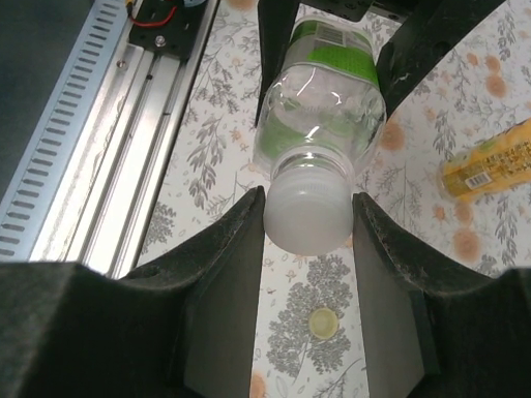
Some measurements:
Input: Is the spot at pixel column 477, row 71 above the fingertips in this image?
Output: Yes
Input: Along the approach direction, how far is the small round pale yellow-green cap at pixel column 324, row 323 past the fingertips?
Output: 56 millimeters
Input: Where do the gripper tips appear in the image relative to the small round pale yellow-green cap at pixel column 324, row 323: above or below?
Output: Above
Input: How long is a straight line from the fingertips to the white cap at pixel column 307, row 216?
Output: 13 millimeters
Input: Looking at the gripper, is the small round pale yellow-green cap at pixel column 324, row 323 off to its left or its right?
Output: Right
